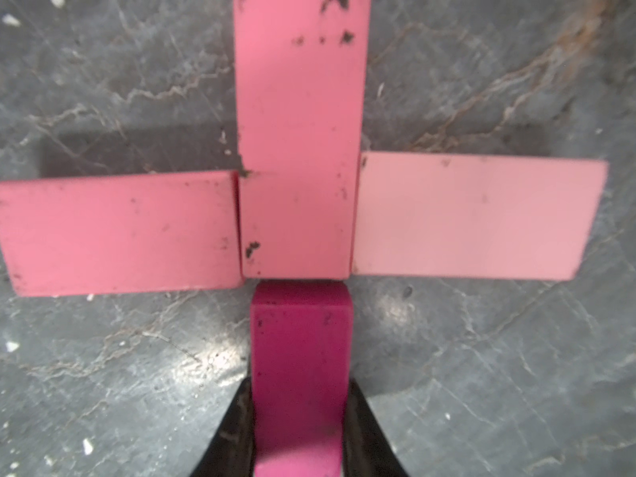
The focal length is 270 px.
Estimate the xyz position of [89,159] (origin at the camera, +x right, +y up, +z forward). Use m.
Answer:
(-0.065, 0.021, 0.072)

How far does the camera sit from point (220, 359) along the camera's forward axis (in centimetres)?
9.1

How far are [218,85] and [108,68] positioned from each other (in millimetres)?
29

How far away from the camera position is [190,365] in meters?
0.091

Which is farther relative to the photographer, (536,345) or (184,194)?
(536,345)

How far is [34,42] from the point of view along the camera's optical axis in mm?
64

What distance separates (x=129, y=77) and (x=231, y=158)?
32 mm

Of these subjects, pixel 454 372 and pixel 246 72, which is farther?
pixel 454 372

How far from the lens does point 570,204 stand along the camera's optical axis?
7.1 cm

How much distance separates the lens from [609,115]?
3.17 inches

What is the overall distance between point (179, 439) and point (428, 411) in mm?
95

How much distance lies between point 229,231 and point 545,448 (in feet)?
0.474

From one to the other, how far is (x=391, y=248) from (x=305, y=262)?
0.074 feet

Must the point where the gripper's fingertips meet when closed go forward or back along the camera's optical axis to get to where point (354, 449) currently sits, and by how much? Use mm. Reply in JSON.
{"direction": "back", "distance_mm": 25}

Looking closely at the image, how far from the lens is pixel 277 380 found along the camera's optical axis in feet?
0.255

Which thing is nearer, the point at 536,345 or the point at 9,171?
the point at 9,171

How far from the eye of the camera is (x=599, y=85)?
0.256ft

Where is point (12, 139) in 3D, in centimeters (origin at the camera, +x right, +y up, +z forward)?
(-8.6, 2.6, 6.9)

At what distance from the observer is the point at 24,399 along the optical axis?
3.52 inches

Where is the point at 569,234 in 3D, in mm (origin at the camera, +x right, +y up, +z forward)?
(64, 1, 73)

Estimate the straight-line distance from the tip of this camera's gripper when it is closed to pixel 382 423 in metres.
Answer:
0.034

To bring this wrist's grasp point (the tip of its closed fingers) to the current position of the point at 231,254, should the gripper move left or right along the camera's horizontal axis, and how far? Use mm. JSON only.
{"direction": "left", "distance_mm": 17}

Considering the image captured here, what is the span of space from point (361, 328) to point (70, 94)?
10.7cm

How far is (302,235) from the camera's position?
0.219ft

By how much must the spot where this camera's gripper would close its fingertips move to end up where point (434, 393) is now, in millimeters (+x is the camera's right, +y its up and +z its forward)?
(48, -2, 6)
